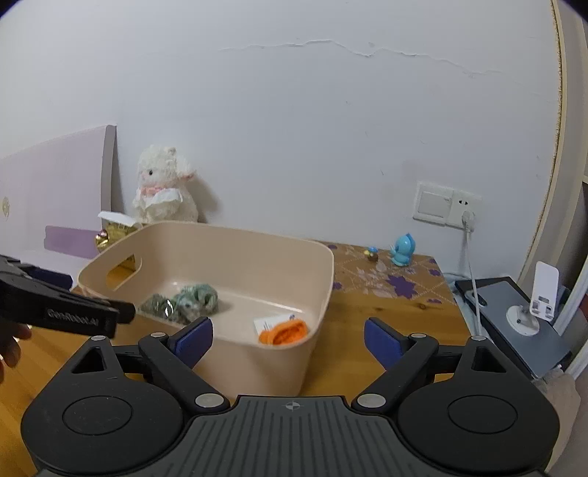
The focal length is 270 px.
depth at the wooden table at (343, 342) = 370 mm
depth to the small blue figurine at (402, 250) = 552 mm
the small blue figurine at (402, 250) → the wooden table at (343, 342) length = 279 mm
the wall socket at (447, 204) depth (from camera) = 560 mm
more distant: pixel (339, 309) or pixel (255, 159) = pixel (255, 159)
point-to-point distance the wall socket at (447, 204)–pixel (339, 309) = 372 mm
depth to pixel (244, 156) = 586 mm
